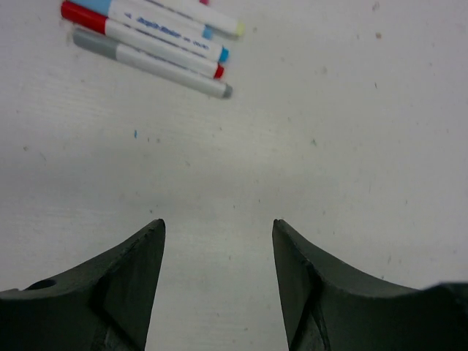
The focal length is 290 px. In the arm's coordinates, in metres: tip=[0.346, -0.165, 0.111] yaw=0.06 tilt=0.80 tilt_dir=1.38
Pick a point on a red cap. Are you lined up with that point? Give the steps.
Red cap: at (74, 12)
Where the gripper would land if lowered vertically: (198, 197)
Offset right in the image ≈ -0.089 m
Offset up in the image ≈ 0.137 m
Image right, in the arm's axes = (cos(yaw), sin(yaw)) = (cos(0.06), sin(0.06)) = (0.998, 0.060)
Image up, in the arm's axes = (-sin(yaw), cos(yaw)) = (-0.060, 0.998)
Move = offset right · image right + offset up · image up = -0.089 · (0.998, 0.060) + 0.137 · (-0.060, 0.998) = (-0.097, 0.131) m
Target = tip + move = (0.346, -0.165) + (-0.097, 0.131) = (0.249, -0.034) m
Length of the move = √((-0.097)² + 0.131²) = 0.163 m
Lined up (within 0.02 m)? 0.163 ≥ 0.02, so no
